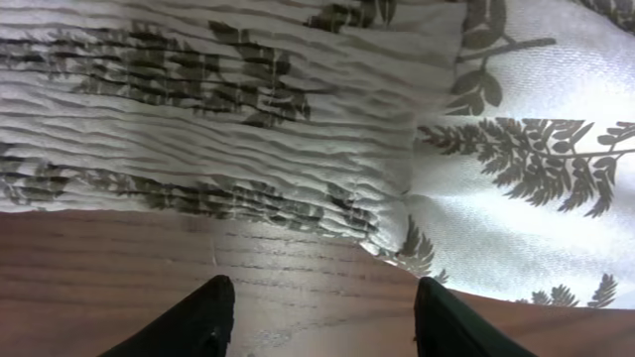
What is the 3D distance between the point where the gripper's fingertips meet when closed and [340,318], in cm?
6.3

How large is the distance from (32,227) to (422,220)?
13.6 cm

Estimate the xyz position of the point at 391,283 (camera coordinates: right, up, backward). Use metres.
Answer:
(0.032, -0.047, -0.144)

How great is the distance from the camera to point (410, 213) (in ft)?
0.404

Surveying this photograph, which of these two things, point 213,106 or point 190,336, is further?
point 213,106

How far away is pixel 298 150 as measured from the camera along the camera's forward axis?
0.108 meters

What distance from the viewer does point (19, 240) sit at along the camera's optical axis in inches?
4.16

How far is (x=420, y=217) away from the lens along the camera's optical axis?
125mm

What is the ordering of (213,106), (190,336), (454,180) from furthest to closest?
(454,180) → (213,106) → (190,336)

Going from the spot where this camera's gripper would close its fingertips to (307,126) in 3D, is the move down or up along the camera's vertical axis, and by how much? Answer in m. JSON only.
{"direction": "up", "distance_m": 0.051}

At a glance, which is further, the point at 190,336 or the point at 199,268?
the point at 199,268

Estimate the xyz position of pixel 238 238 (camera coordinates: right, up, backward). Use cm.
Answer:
(-3.0, -2.2, -12.0)

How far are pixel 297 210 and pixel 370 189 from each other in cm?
2.8

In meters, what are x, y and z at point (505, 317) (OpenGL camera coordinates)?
(0.099, -0.074, -0.170)

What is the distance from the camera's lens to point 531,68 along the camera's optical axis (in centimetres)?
10.5

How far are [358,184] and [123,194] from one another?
7.9cm

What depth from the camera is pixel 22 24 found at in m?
0.083

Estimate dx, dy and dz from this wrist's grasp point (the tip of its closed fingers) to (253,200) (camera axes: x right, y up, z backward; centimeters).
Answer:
(-2.2, 2.6, -1.7)

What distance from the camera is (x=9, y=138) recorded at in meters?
0.093

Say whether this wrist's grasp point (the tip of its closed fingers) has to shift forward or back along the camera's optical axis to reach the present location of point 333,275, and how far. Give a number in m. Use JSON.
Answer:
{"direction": "forward", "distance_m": 0.041}

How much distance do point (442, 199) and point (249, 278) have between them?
0.269 ft

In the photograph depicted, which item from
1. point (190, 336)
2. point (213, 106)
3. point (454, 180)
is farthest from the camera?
point (454, 180)

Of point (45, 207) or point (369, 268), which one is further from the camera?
point (369, 268)

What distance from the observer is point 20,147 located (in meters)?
0.094

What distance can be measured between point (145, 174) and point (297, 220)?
53mm

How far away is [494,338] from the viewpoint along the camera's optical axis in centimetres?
6.0
